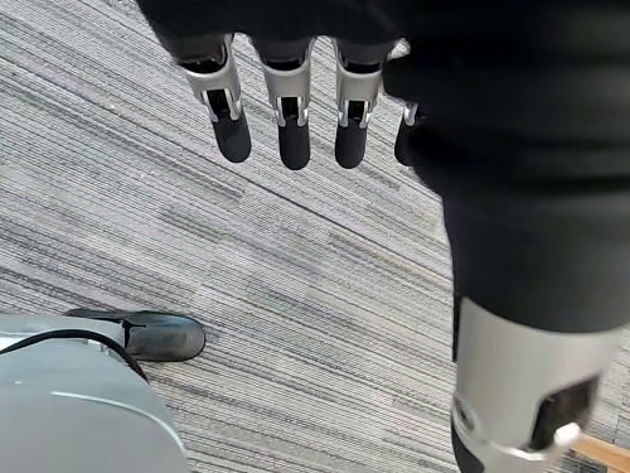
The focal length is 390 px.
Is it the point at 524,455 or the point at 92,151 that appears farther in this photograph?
the point at 92,151

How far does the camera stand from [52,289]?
0.537 metres

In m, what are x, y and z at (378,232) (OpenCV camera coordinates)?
(0.109, -0.006, 0.658)

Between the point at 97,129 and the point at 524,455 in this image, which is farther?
the point at 97,129

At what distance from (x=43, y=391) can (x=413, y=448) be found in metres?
0.622

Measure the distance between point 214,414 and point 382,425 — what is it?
265 mm

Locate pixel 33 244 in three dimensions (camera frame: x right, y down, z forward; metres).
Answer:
(-0.357, 0.010, 0.537)

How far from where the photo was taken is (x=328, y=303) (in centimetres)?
62.5

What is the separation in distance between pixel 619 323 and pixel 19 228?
0.638 m

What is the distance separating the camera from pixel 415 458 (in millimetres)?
646

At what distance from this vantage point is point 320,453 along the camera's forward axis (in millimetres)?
603

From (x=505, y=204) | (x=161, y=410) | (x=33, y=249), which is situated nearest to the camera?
(x=505, y=204)

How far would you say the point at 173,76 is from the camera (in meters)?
0.598

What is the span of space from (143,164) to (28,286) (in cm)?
20.9

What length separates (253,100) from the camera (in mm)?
621

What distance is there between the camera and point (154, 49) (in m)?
0.594

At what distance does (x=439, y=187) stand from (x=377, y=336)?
0.621 m

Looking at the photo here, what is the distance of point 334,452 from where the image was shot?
60.9 cm

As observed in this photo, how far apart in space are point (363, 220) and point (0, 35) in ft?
1.817

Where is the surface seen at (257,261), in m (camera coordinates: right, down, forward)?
(-0.084, 0.039, 0.600)

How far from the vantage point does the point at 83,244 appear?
1.805 feet

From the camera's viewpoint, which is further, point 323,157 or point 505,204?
point 323,157

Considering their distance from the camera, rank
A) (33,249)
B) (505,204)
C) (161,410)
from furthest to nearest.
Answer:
(33,249) → (161,410) → (505,204)
